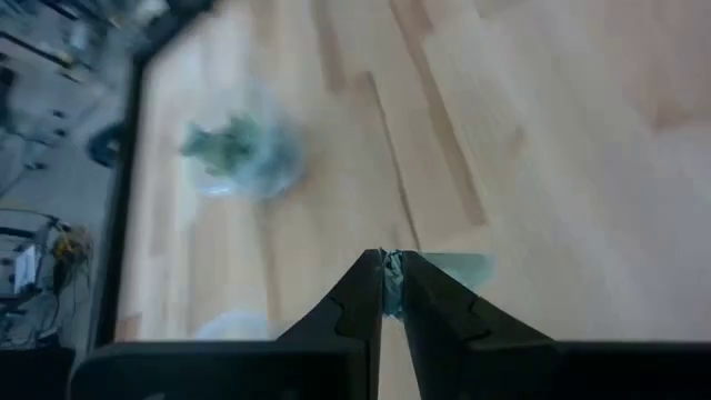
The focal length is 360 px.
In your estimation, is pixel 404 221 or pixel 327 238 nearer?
pixel 404 221

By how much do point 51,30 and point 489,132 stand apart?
15.034ft

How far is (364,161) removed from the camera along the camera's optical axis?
0.27 metres

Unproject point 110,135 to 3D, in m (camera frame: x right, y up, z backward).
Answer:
(-0.341, 0.094, -0.490)

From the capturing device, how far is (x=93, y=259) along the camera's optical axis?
2301 mm

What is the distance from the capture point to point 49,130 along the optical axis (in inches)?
131.21

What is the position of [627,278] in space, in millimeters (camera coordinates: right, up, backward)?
(122, -34, -161)

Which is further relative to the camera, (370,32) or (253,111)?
(253,111)

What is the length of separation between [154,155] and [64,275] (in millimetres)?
2731

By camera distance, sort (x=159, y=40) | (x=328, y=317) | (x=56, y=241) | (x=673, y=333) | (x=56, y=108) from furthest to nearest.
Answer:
1. (x=56, y=108)
2. (x=56, y=241)
3. (x=159, y=40)
4. (x=673, y=333)
5. (x=328, y=317)

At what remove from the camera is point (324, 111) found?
30.4 cm

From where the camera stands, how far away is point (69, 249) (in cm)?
244.0

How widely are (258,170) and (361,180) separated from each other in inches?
3.08

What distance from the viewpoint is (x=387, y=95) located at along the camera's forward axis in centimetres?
27.1

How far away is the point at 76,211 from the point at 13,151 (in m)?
1.43

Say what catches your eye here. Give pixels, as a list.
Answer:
- pale green packet [391, 278]

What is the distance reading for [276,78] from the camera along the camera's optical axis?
358 mm

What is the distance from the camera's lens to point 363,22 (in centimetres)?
31.1
